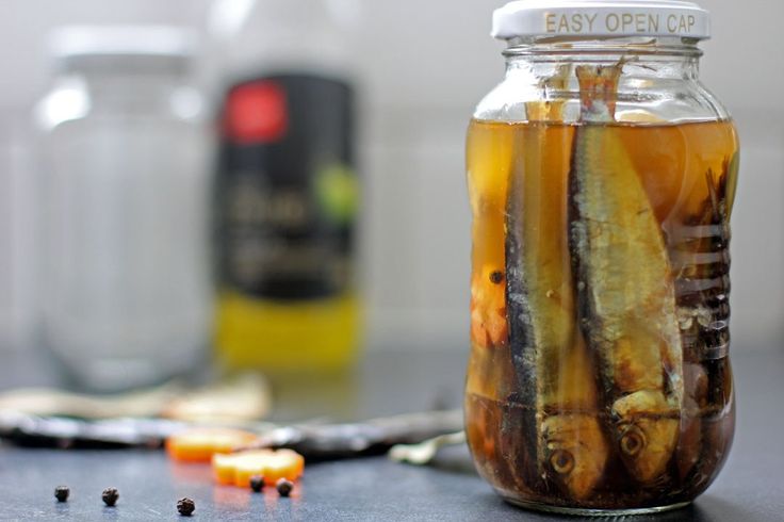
the sardine at pixel x=551, y=314 depth from viewpoint: 0.59 meters
camera depth of the orange vegetable slice at pixel x=206, y=443: 0.68 meters
camera depth of the red label accent: 0.86 meters
the fish head at pixel x=646, y=433 depth: 0.59 meters
the black bottle label vs the surface at x=76, y=445 farther: The black bottle label
the surface at x=12, y=113 camera distance: 0.95 meters
